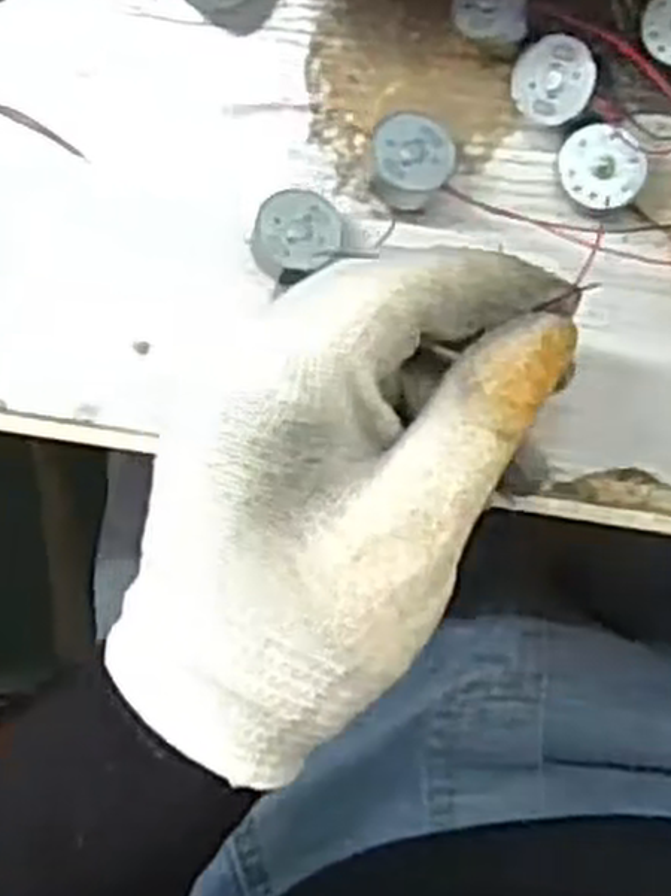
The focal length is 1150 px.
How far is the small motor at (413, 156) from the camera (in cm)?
32.2
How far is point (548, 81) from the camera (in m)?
0.309
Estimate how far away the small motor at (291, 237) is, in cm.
32.2
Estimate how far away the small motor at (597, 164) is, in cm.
31.5
